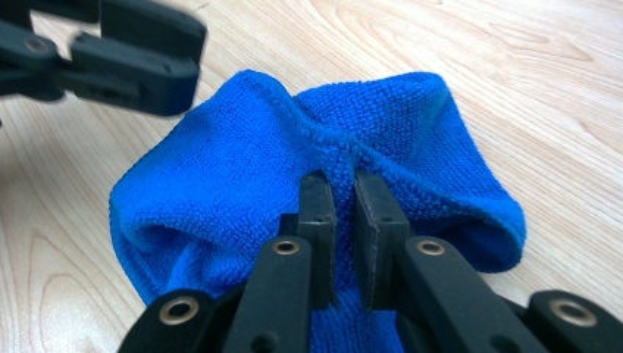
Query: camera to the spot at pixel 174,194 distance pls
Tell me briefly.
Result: That's 9.5 cm.
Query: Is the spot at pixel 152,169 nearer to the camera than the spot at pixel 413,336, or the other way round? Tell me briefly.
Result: The spot at pixel 413,336 is closer.
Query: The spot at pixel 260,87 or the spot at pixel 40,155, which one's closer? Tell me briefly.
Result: Looks like the spot at pixel 260,87.
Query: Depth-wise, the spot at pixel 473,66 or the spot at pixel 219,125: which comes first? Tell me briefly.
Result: Should be the spot at pixel 219,125.
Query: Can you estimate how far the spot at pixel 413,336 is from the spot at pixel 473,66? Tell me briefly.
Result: ~17.6 cm
